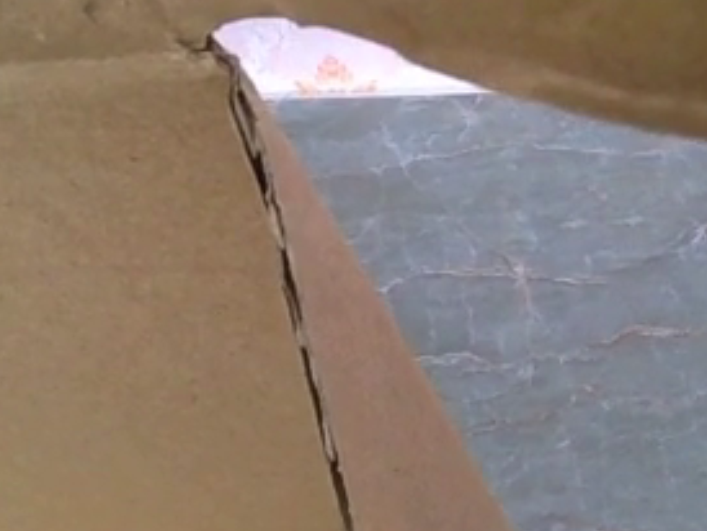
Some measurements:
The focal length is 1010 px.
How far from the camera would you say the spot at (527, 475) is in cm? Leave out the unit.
31.0
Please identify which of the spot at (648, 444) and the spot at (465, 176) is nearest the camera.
spot at (648, 444)
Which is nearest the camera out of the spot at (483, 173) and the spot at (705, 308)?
spot at (705, 308)
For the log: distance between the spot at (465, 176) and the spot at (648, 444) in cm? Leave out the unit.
14.2
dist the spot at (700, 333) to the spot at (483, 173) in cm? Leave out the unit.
11.4
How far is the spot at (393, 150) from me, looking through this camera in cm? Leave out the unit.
42.8
